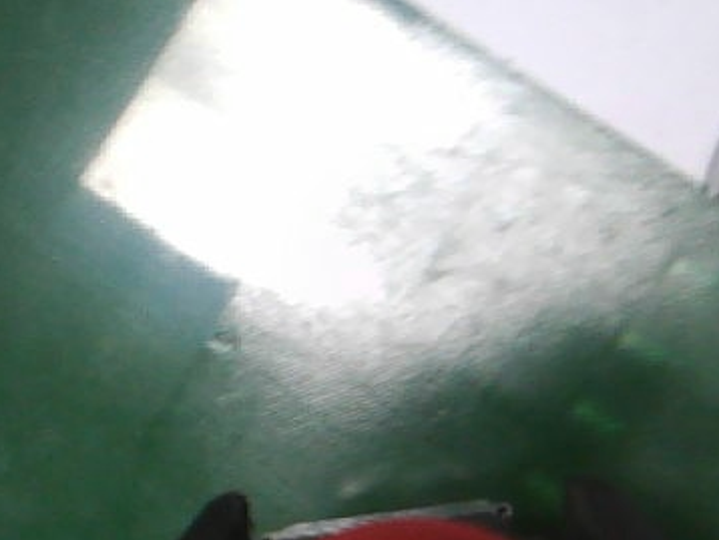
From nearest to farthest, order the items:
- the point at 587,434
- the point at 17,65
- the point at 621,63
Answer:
the point at 587,434
the point at 17,65
the point at 621,63

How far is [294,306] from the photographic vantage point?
17.7cm

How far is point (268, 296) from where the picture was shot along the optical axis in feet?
0.583

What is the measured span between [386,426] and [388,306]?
2.1 cm

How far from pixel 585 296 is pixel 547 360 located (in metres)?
0.013

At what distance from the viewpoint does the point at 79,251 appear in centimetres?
18.3

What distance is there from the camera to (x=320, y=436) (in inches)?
6.85

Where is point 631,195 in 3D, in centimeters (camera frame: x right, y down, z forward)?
(4.7, -1.3, 16.9)

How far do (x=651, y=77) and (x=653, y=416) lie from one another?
0.106 m

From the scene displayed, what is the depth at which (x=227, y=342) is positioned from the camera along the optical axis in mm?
178

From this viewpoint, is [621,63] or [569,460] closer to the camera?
[569,460]

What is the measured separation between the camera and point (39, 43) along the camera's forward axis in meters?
0.188

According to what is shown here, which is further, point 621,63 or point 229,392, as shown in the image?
point 621,63

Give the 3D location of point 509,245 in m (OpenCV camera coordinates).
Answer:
(0.026, -0.004, 0.172)

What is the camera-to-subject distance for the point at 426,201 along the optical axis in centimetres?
17.5

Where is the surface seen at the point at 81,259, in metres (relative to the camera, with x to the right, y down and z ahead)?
(-0.051, -0.002, 0.183)

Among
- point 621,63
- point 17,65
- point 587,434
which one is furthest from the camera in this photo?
point 621,63

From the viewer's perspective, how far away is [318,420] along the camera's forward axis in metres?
0.174

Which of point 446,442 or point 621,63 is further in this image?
point 621,63

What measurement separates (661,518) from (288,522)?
0.065 meters

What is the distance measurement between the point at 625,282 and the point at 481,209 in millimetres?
28

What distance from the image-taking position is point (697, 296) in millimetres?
166

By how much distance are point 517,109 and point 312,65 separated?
3.8cm
